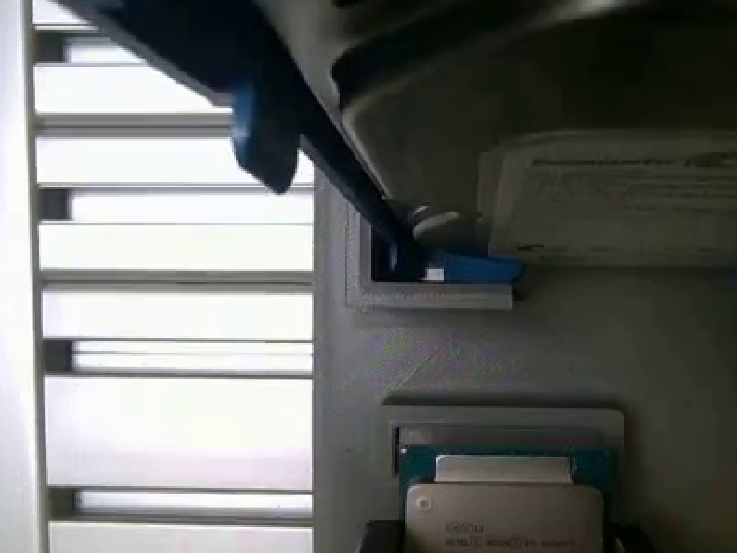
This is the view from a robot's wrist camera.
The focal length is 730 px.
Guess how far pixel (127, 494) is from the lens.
It's about 19.9 cm away.
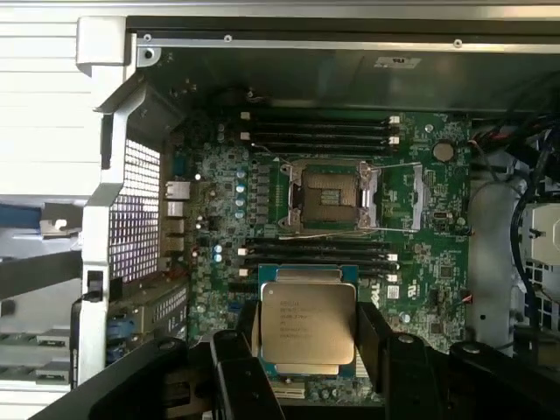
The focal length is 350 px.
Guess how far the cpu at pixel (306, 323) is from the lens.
It's about 13.8 cm away.
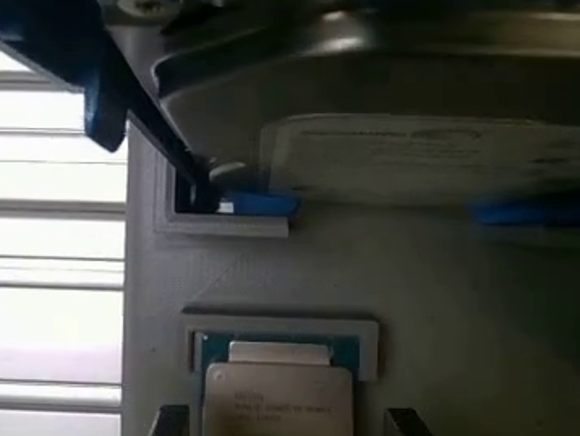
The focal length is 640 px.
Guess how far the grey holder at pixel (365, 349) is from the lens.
It's about 18.2 cm away.
